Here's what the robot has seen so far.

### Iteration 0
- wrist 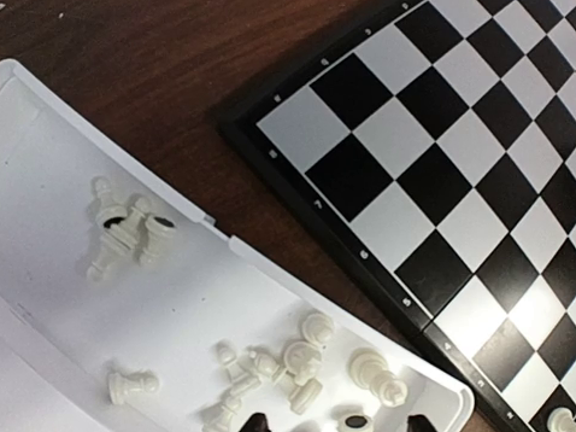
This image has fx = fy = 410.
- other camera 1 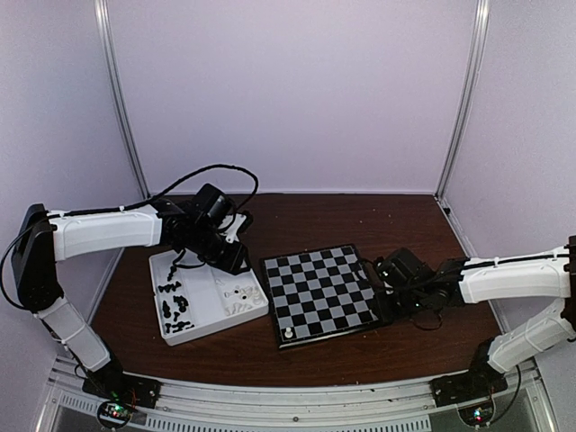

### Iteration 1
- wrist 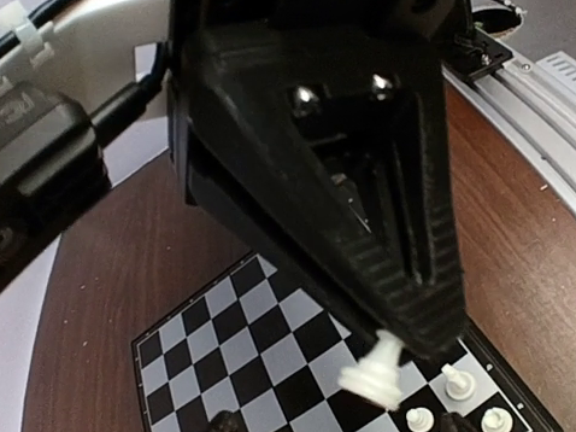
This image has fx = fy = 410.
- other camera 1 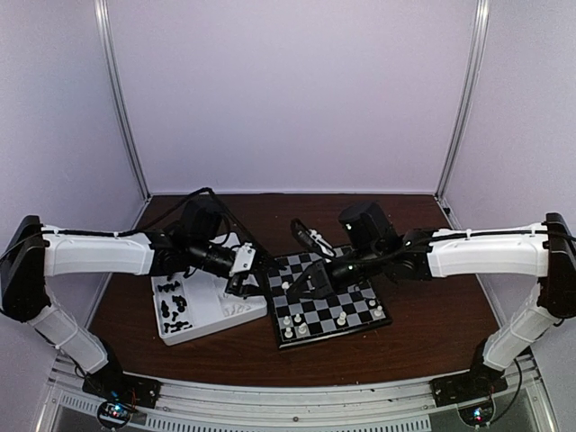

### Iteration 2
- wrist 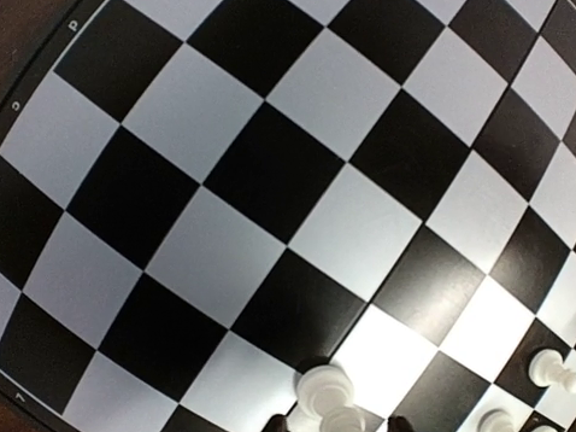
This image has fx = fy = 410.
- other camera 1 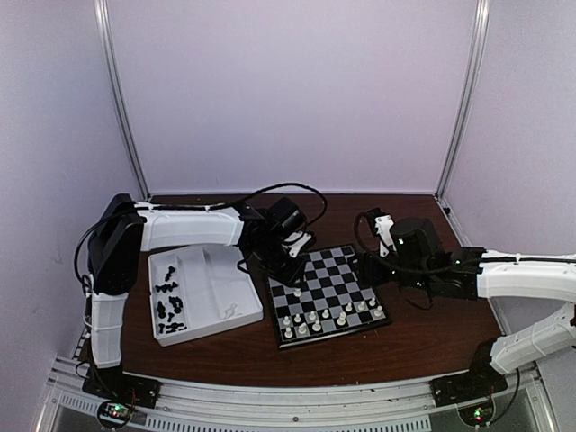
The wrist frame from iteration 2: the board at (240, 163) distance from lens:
4.7 inches
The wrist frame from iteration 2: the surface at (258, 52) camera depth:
4.7 inches
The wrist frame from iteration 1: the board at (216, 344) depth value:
13.2 inches
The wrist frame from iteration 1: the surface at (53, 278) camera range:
25.0 inches
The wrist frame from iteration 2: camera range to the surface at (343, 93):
4.8 inches
